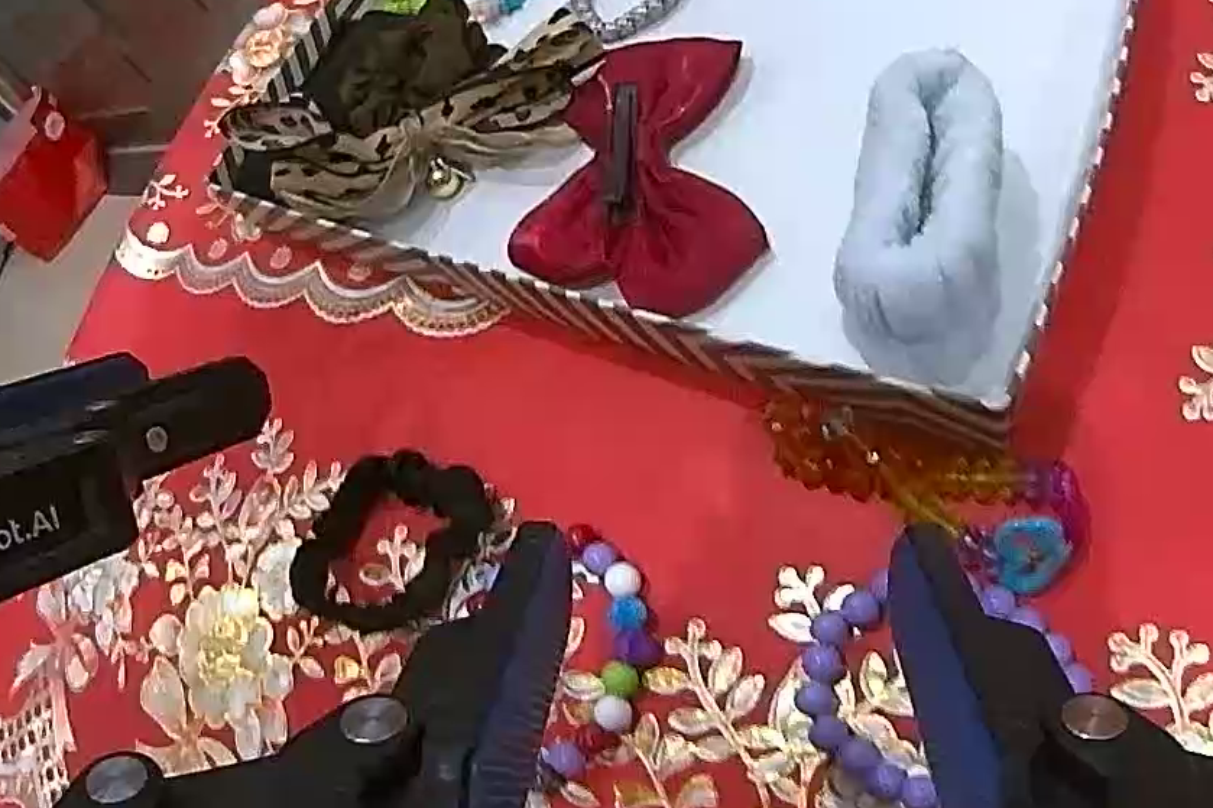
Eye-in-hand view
### Which half of a non-mirrored copy of this photo contains the pale scrunchie, left or right?
Right.

### A time-of-flight sensor at the camera times light round trips. Which gives the shorter round trip: the pale scrunchie or the leopard-print bow at (509, 107)?
The pale scrunchie.

### In a camera frame with z pointing forward, is the z-offset from the leopard-print bow at (509, 107) to the pale scrunchie positive or negative?
Negative.

### Moving the pale scrunchie away from the photo's centre by pushing: which side is the pusher on, right or left?
Left.

### Cutting away the image from the top down, is the leopard-print bow at (509, 107) gone before the pale scrunchie?
Yes.

